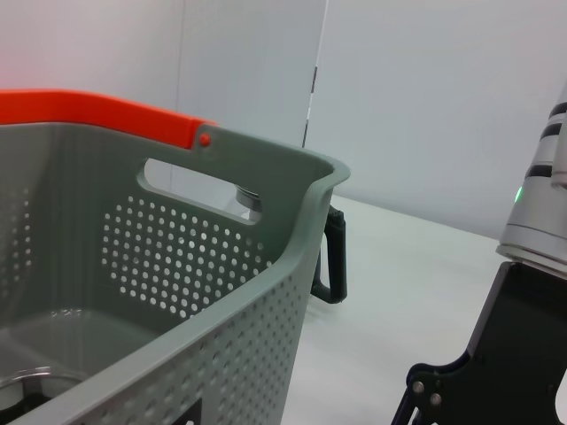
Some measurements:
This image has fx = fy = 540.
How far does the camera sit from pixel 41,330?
43.8 centimeters or so.

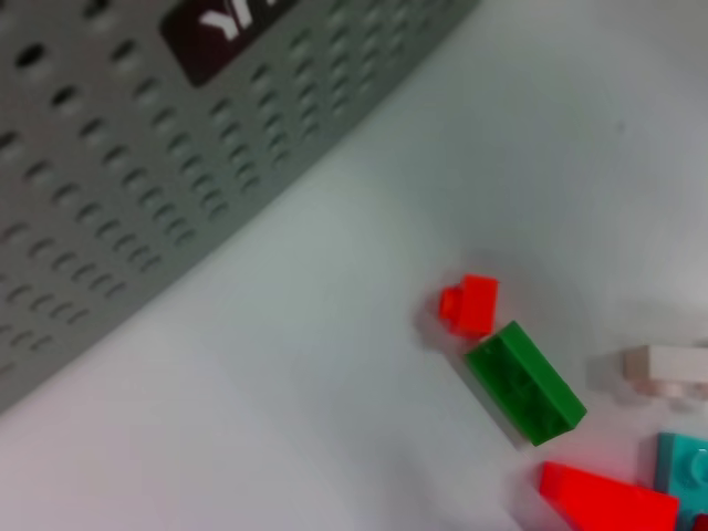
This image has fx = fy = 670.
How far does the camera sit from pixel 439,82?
21.1 centimeters or so.

